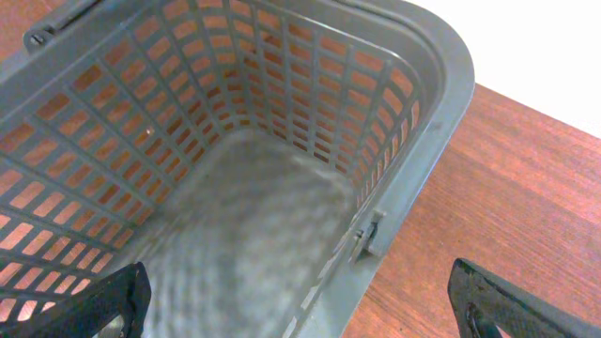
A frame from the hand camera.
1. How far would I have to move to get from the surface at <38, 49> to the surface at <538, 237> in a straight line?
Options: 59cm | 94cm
59cm
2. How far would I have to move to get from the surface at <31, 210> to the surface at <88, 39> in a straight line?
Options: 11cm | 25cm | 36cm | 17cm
17cm
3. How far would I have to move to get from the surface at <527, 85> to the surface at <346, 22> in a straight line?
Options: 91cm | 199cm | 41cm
41cm
